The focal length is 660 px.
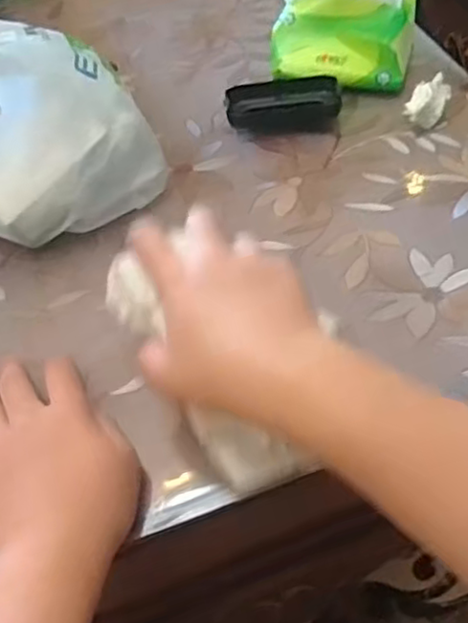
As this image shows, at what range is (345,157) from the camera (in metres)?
0.61

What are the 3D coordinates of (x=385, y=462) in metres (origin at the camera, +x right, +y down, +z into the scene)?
(0.077, 0.077, 0.331)

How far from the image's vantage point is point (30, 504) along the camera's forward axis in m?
0.39

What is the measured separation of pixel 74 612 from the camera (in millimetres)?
350

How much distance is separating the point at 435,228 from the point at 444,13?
1.03 metres

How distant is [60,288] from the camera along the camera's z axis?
0.56 meters

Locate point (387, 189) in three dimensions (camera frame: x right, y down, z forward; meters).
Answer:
(0.135, -0.107, 0.576)

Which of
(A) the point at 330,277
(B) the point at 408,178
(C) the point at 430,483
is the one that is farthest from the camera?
(B) the point at 408,178

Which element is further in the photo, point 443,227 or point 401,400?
point 443,227

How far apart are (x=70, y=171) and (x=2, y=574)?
31.7 cm

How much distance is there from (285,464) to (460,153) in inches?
13.69

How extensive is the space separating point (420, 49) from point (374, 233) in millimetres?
277

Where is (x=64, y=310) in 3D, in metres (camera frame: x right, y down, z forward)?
(-0.137, -0.001, 0.549)

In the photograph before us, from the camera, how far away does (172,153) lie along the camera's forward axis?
64.2 cm

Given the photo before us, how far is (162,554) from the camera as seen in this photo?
0.67 meters

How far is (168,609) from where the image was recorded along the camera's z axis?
2.201 feet

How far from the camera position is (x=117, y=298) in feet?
1.49

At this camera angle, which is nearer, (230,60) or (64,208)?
(64,208)

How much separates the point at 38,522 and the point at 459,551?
227mm

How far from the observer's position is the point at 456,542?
1.033ft

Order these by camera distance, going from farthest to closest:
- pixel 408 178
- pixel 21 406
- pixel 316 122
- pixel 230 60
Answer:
pixel 230 60
pixel 316 122
pixel 408 178
pixel 21 406

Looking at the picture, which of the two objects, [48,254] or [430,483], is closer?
[430,483]

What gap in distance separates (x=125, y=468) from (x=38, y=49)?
32.3cm
